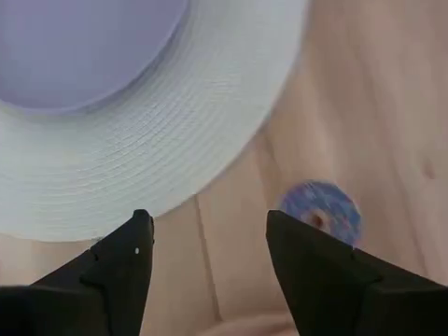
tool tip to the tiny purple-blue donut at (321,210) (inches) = 3.7
